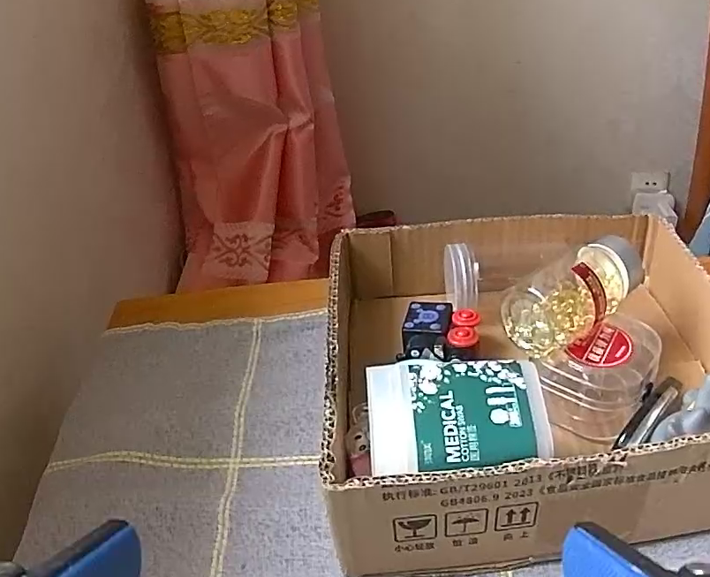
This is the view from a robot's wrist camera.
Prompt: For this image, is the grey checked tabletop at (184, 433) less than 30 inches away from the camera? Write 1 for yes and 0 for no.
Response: 1

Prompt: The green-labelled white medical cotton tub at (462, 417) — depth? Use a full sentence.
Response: The green-labelled white medical cotton tub at (462, 417) has a depth from the camera of 11.4 inches.

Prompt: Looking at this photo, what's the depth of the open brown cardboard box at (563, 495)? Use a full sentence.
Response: From where the picture was taken, the open brown cardboard box at (563, 495) is about 11.1 inches away.

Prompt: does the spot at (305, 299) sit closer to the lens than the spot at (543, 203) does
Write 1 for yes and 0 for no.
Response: 1

